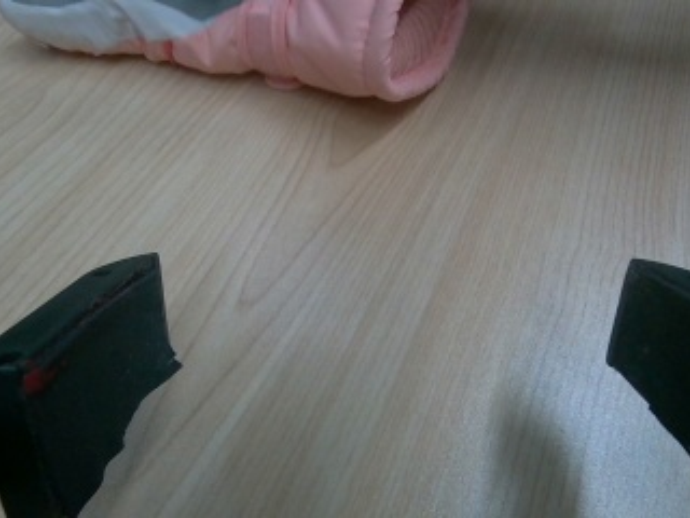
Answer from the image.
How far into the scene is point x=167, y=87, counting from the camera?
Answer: 19.3 cm
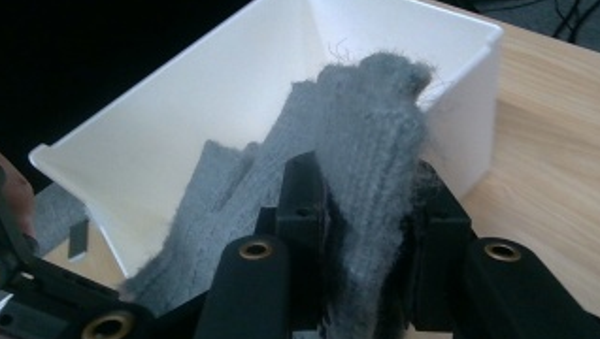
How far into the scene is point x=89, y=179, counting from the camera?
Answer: 35.4 cm
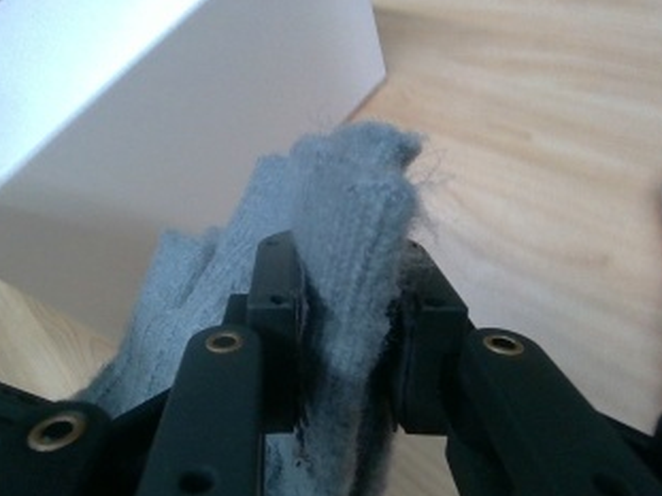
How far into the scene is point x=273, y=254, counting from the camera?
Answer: 9.5 cm
